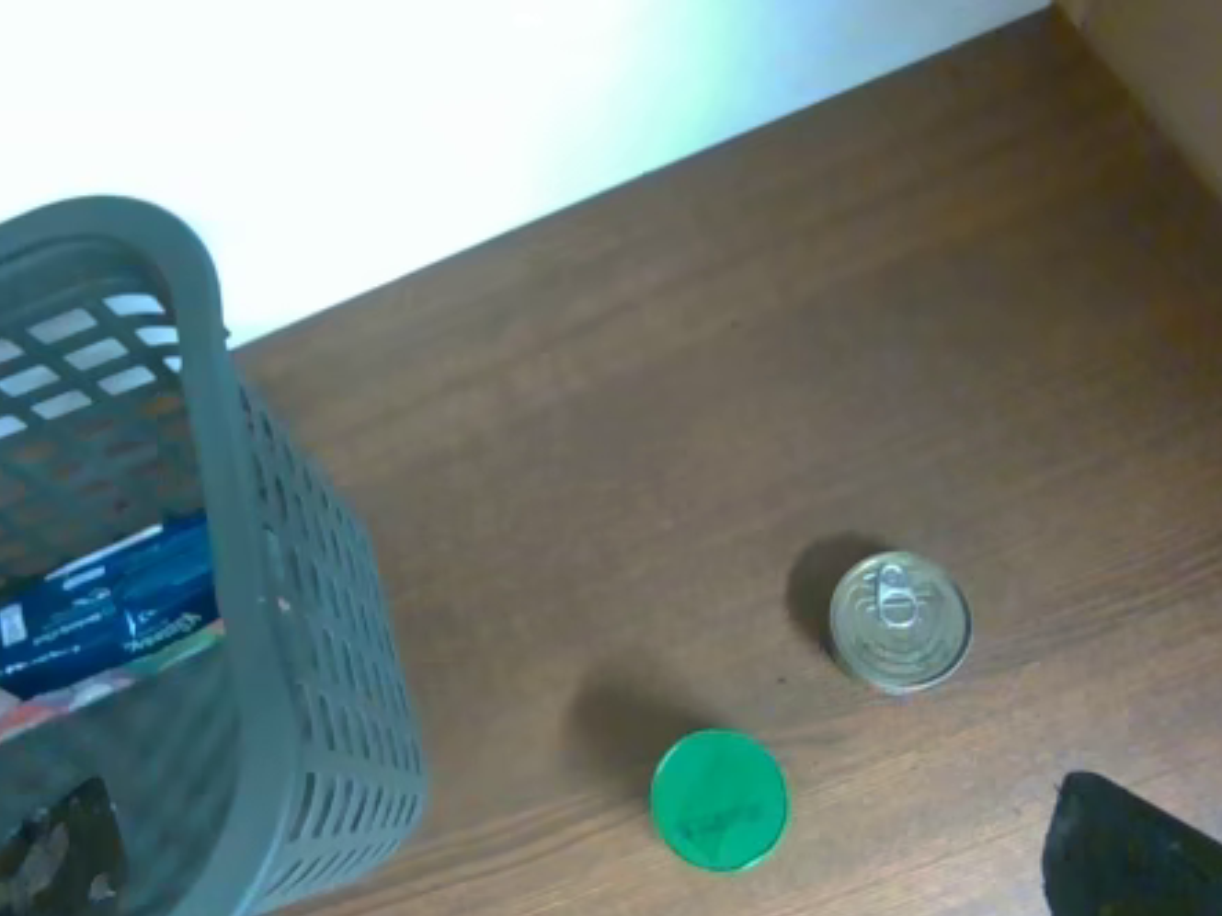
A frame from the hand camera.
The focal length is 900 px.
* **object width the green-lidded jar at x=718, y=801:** 6.4 centimetres
